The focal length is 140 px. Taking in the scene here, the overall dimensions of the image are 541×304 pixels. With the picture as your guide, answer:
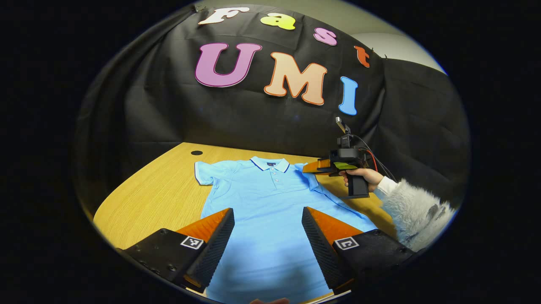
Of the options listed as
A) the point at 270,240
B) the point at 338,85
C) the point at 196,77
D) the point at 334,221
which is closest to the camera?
the point at 334,221

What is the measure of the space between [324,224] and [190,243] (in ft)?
0.37

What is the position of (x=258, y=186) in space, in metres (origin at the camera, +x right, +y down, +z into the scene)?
(-0.033, 0.097, 0.361)

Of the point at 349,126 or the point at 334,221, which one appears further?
the point at 349,126

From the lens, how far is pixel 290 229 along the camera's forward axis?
0.21 m

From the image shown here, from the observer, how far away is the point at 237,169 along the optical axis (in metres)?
0.44

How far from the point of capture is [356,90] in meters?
0.60

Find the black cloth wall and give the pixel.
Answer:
(139, 105)

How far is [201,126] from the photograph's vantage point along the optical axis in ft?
1.87

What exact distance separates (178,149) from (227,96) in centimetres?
34.9

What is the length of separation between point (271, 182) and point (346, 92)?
69.9 cm

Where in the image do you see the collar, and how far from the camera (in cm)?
(270, 164), 52.6 cm

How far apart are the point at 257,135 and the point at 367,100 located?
0.73 m

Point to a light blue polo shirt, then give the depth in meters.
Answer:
(270, 202), 0.293 meters

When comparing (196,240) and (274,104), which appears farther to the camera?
(274,104)

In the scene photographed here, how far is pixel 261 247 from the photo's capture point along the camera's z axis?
16.2 centimetres

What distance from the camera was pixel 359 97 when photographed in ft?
2.02

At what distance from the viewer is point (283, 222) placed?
0.23 metres

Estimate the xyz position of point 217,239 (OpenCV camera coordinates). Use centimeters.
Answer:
(-4.3, 7.6, 8.2)

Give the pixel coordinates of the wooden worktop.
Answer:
[156,198]

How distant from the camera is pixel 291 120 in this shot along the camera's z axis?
63.7cm

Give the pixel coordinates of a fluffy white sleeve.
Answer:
[412,209]
